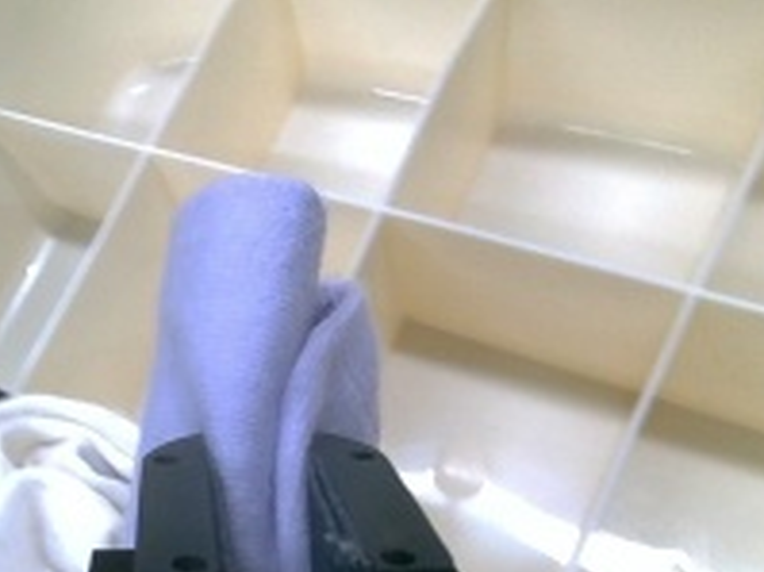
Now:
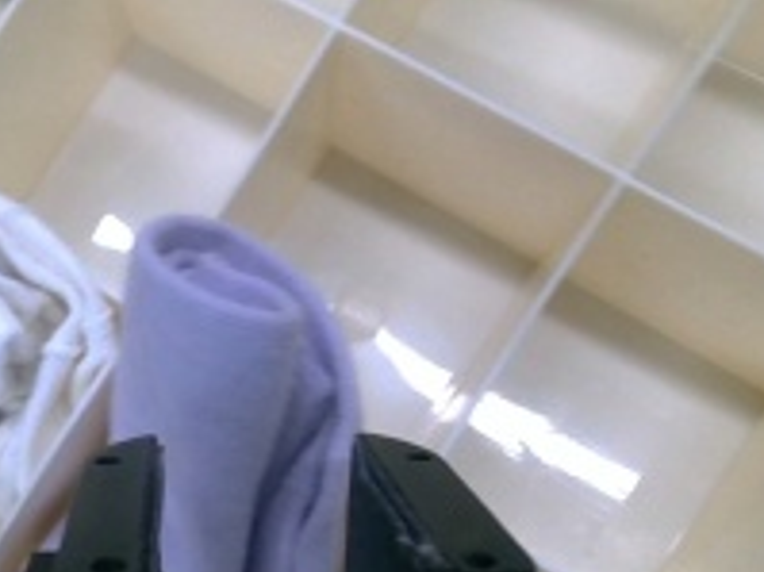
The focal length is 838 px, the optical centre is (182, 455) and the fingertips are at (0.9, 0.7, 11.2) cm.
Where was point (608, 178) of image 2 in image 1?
[677, 294]
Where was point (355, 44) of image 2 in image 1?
[402, 223]
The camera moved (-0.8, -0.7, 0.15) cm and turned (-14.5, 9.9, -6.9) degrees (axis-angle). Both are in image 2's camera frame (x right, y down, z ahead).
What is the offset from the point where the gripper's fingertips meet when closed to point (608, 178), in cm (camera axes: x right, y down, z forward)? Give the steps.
Match in image 1: (677, 294)
Lens distortion: small
Corrected for the turn = (677, 294) rotated by (14.5, -9.9, 6.9) degrees = (553, 137)
Shift in x = 553 - 608 = -55 px
Pixels from centre = 553 - 182 = 371 px
Depth = (focal length * move right - pixels from centre * move ahead) / shift = (838 * (-0.8) - 371 * 0.15) / (-55) = (-670.4 - 55.65) / (-55) = -726.05 / (-55) = 13.2 cm
Right of the camera = (x - centre x) * depth / focal length = (608 - 182) * 13.2 / 838 = 6.7 cm
Down from the camera = (y - centre y) * depth / focal length = (178 - 455) * 13.2 / 838 = -4.4 cm
Offset = (right, down, depth) - fingertips = (6.7, -4.4, 13.2) - (0.9, 0.7, 11.2) = (5.8, -5.1, 2.0) cm
Between the fingers? no
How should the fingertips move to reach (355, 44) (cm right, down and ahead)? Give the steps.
Match in image 1: (402, 223)
Lens distortion: small
Corrected for the turn = (402, 223) rotated by (14.5, -9.9, 6.9) degrees = (308, 8)
Shift in x = 308 - 355 = -47 px
Pixels from centre = 308 - 182 = 126 px
Depth = (focal length * move right - pixels from centre * move ahead) / shift = (838 * (-0.8) - 126 * 0.15) / (-47) = (-670.4 - 18.9) / (-47) = -689.3 / (-47) = 14.7 cm
Right of the camera = (x - centre x) * depth / focal length = (355 - 182) * 14.7 / 838 = 3.0 cm
Down from the camera = (y - centre y) * depth / focal length = (44 - 455) * 14.7 / 838 = -7.2 cm
Offset = (right, down, depth) - fingertips = (3.0, -7.2, 14.7) - (0.9, 0.7, 11.2) = (2.1, -7.9, 3.5) cm
Between the fingers? no
